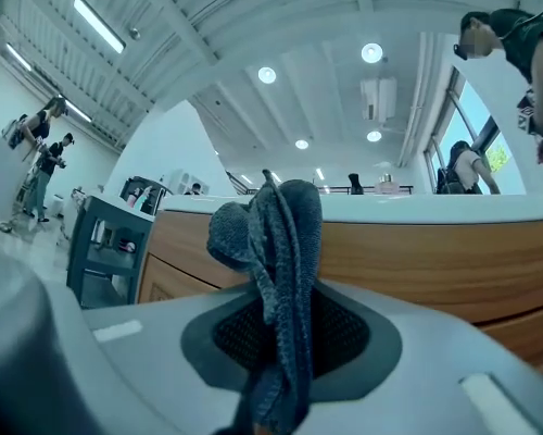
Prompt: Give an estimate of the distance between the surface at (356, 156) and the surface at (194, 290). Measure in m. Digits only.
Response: 8.1

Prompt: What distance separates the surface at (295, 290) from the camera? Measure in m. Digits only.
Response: 0.1

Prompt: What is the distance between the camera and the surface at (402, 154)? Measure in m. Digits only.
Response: 5.0

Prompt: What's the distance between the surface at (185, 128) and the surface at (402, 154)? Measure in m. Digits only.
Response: 7.6

